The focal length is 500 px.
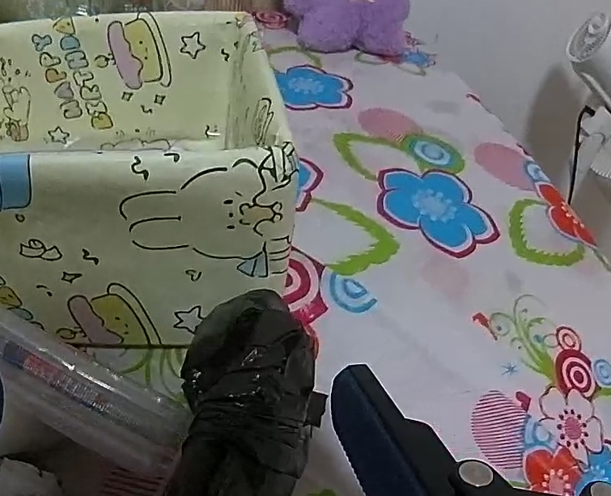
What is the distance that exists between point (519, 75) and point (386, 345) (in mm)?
666

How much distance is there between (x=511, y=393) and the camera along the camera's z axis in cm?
21.2

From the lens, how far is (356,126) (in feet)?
1.213

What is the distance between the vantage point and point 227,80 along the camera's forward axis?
0.269 m

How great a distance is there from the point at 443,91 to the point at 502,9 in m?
0.324

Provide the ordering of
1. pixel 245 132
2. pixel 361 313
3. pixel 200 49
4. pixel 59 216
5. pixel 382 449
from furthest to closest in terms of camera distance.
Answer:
pixel 200 49
pixel 361 313
pixel 245 132
pixel 59 216
pixel 382 449

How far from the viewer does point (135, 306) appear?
0.587 ft

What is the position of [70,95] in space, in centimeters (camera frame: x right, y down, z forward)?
(-13.2, -8.9, 25.4)

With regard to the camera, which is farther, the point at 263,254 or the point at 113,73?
the point at 113,73

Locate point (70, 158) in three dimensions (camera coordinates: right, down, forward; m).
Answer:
(-0.068, -0.027, 0.132)

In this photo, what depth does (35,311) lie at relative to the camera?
0.172m

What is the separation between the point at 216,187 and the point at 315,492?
114 millimetres

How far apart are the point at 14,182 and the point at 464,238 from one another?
0.797ft

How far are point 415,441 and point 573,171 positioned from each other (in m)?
0.696

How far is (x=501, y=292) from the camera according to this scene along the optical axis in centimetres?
26.0

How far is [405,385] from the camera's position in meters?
0.208

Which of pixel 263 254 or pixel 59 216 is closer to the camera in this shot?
pixel 59 216

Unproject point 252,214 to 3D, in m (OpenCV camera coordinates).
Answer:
(-0.017, -0.011, 0.156)

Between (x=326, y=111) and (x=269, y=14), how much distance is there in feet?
0.855

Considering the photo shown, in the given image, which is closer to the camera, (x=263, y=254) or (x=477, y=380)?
(x=263, y=254)

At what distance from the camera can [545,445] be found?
0.634ft

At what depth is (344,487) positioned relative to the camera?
6.74 inches

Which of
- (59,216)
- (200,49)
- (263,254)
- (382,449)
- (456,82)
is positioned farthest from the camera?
(456,82)
